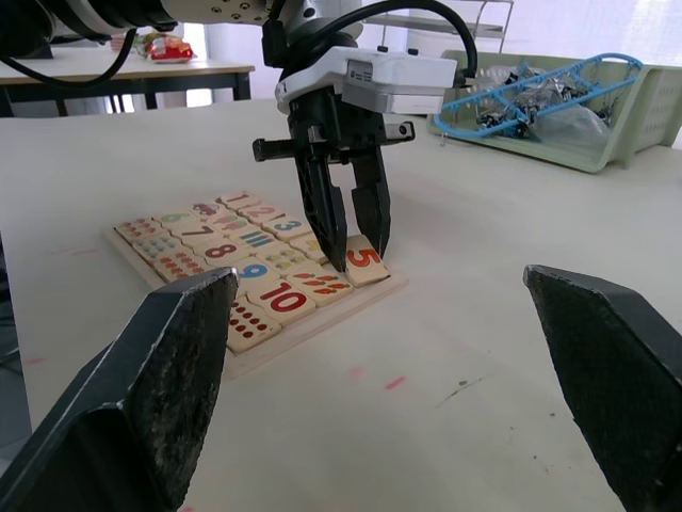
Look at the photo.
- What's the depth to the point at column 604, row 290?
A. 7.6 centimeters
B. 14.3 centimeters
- A
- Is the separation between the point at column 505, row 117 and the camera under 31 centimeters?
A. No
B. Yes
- A
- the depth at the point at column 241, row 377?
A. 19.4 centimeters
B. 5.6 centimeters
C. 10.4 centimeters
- A
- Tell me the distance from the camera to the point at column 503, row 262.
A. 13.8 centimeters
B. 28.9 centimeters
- B
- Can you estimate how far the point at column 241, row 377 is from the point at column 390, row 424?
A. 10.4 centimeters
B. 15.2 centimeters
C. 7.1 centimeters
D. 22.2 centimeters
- C
